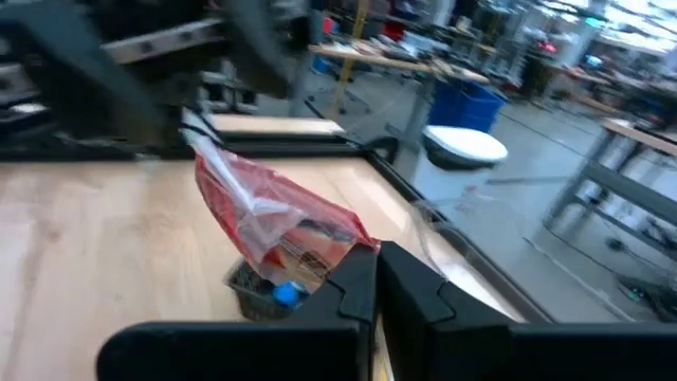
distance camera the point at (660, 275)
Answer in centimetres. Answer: ~215.2 centimetres.
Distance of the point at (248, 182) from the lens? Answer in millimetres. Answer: ~115 millimetres.
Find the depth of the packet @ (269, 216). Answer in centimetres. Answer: ~10.9 centimetres.
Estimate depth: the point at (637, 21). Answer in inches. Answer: ~155.3 inches.
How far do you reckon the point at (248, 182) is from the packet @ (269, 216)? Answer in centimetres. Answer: ~1.5 centimetres.
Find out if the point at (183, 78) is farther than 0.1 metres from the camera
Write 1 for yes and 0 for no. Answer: 1
